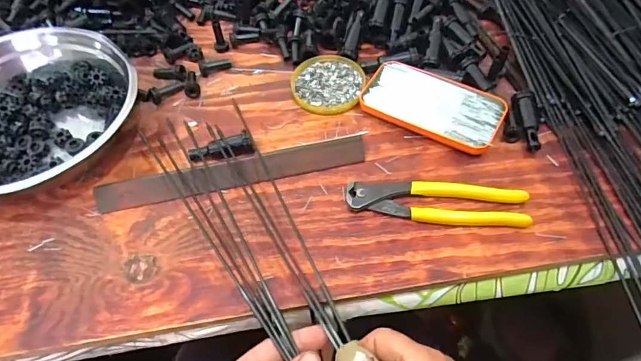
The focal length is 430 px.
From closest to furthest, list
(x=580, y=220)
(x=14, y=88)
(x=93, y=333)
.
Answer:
(x=93, y=333) < (x=580, y=220) < (x=14, y=88)

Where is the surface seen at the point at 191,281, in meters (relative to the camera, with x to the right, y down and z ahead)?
(-0.113, 0.089, 0.383)

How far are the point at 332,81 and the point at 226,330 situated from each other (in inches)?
11.64

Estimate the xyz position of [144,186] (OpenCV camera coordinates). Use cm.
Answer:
(-17.4, 0.6, 42.9)

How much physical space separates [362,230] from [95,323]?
9.60 inches

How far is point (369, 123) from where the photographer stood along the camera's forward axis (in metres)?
0.477

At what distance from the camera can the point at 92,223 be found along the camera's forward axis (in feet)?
1.384

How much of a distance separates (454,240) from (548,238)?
0.278ft

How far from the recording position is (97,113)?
49.5 cm

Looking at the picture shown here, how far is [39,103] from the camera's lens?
1.601ft

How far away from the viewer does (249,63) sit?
0.540 m

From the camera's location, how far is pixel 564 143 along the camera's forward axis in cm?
44.5

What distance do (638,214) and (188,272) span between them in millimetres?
414

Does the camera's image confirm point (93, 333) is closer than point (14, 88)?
Yes

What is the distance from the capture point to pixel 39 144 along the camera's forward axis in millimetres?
465

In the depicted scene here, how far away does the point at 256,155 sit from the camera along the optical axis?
0.438 m

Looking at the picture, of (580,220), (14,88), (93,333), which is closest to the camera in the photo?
(93,333)

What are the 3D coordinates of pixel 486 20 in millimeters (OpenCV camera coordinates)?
(214, -206, 561)

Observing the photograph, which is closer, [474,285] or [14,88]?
[474,285]

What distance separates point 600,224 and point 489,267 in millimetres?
116

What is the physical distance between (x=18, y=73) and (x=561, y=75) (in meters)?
0.614

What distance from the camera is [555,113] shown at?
46.2cm
